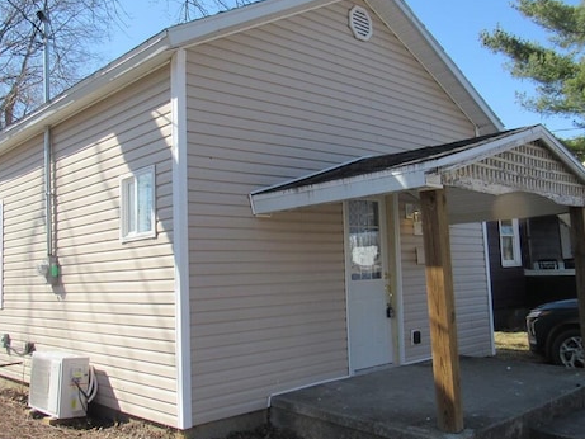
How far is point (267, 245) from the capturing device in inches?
237

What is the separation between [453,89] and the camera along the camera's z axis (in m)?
8.89

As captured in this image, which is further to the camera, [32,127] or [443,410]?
[32,127]

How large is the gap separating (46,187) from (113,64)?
2.53m

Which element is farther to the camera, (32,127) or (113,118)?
(32,127)

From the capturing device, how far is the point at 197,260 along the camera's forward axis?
212 inches

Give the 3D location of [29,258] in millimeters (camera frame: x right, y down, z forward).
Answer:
(-3725, 548, 8061)

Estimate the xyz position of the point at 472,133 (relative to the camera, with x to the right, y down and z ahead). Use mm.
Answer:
(2941, -1401, 9595)

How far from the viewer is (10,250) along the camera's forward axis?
8595 millimetres

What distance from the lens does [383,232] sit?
754cm

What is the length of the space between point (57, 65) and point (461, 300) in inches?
295

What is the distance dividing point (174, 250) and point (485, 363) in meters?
4.55

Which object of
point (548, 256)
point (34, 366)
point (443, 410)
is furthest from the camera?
point (548, 256)

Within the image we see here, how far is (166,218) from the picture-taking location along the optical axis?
5.47m

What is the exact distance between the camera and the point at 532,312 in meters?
8.67

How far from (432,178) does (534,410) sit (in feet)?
8.06

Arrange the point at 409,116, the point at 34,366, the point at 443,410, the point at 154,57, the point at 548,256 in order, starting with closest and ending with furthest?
1. the point at 443,410
2. the point at 154,57
3. the point at 34,366
4. the point at 409,116
5. the point at 548,256

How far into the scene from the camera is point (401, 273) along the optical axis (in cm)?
757

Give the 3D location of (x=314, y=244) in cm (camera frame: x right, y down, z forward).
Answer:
(24, 28, 648)

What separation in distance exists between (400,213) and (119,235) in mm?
3666

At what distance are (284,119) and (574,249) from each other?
3.77 m

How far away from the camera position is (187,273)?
17.4ft

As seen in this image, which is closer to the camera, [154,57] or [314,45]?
[154,57]
